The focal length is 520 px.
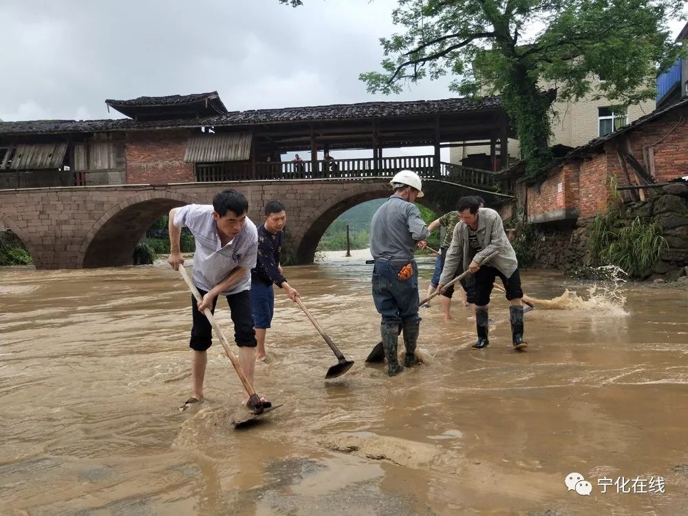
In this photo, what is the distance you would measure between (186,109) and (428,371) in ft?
62.9

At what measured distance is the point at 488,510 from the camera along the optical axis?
5.73 ft

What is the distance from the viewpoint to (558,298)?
6.36 m

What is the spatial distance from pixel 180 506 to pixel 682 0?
16.7 m

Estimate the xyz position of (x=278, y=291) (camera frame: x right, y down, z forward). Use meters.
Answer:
(-1.26, 0.65, 10.15)

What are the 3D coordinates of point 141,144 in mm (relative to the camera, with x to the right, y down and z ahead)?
(-7641, -4294, 19797)

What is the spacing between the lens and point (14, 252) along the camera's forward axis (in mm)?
23766

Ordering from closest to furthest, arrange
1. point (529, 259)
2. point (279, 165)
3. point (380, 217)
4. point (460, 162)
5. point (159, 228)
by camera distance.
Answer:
1. point (380, 217)
2. point (529, 259)
3. point (279, 165)
4. point (460, 162)
5. point (159, 228)

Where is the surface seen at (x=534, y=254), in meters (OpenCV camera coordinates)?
(5.15, -0.10, 14.16)

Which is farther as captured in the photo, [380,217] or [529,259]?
[529,259]

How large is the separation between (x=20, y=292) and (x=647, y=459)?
38.9ft

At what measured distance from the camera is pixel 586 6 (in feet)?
42.4

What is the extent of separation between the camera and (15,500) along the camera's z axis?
194cm

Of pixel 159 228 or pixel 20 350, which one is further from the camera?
pixel 159 228

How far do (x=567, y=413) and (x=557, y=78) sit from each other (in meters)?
13.4

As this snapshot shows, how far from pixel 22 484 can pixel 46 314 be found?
6050mm

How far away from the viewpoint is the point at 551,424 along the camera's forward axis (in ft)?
8.14

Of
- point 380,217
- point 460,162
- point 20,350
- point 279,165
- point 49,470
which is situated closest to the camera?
point 49,470

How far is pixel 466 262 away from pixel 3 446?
11.9ft

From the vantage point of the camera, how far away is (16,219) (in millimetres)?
19188

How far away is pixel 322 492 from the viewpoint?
1909mm

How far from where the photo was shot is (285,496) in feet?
6.19

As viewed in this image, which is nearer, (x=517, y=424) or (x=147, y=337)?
(x=517, y=424)
